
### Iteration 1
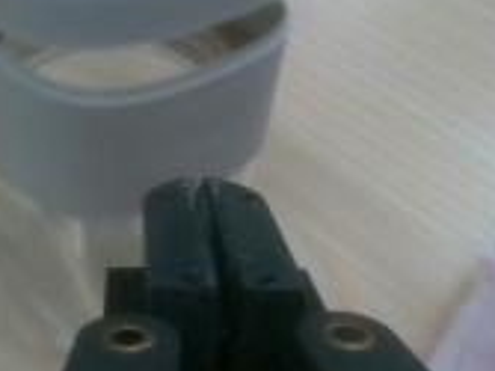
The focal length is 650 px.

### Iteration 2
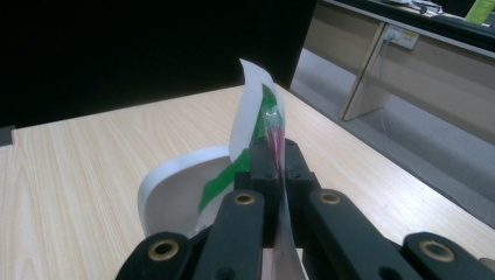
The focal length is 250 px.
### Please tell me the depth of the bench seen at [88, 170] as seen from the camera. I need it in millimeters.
352 millimetres

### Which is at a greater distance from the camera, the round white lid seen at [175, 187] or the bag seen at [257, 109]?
the round white lid

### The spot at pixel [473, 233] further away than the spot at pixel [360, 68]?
no

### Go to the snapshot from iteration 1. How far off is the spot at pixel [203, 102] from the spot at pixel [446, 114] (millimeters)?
216 millimetres

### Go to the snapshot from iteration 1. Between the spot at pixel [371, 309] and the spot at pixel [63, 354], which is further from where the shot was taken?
the spot at pixel [371, 309]

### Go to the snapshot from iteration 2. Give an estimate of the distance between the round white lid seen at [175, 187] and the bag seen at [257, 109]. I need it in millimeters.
64 millimetres

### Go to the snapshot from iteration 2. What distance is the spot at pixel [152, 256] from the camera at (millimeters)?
54 millimetres

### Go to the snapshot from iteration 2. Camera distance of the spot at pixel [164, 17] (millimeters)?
739 millimetres

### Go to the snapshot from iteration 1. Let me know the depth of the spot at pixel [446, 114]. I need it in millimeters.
325 millimetres

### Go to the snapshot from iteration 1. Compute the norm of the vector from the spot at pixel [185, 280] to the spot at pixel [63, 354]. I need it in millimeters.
130 millimetres

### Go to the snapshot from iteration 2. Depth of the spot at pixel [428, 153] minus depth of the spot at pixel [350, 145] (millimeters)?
1271 millimetres

